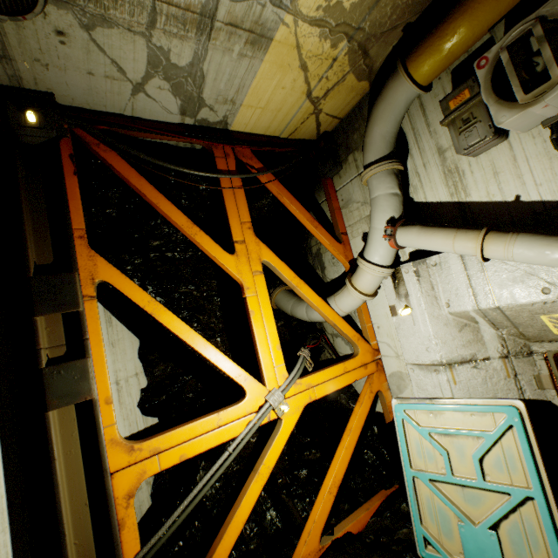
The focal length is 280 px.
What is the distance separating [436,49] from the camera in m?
3.35

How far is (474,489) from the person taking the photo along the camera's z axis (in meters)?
3.53

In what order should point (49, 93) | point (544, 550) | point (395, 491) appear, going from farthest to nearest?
point (395, 491), point (49, 93), point (544, 550)

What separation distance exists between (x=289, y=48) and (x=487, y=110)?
8.52 ft

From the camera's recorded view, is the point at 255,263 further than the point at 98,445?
Yes

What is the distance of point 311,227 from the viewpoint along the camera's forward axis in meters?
5.49

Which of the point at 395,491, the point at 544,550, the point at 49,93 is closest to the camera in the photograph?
the point at 544,550

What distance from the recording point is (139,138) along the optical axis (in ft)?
15.4

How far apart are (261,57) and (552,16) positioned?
306 centimetres

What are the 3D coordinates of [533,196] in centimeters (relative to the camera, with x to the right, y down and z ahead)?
(299, -97, 328)

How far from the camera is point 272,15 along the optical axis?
129 inches

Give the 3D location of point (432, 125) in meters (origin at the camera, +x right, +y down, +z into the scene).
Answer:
(2.27, -2.27, 4.12)

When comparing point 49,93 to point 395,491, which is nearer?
point 49,93

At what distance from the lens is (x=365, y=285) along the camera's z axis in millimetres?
4730

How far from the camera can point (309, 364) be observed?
4.96m

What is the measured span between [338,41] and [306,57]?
46cm

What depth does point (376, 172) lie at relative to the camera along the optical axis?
424 cm

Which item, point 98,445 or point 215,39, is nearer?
point 98,445

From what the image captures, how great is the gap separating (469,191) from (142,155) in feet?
15.3

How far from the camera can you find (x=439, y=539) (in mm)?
3637

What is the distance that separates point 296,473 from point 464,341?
12.6 feet

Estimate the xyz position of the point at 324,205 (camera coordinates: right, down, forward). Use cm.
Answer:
(104, -167, 634)

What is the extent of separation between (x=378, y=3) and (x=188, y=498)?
6.51 metres
